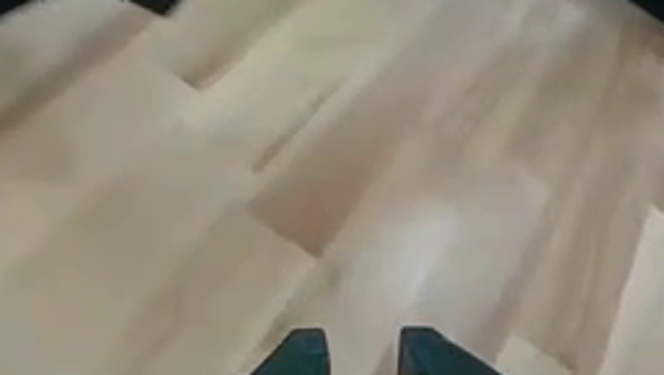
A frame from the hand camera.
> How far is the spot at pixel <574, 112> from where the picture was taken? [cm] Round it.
51 cm
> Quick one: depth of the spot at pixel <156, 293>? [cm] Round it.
32 cm
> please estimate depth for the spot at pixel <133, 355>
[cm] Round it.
30 cm
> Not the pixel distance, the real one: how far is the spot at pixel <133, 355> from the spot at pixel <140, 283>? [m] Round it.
0.03 m
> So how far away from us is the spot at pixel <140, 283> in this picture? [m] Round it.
0.32 m
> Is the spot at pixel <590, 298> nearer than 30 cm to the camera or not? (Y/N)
N
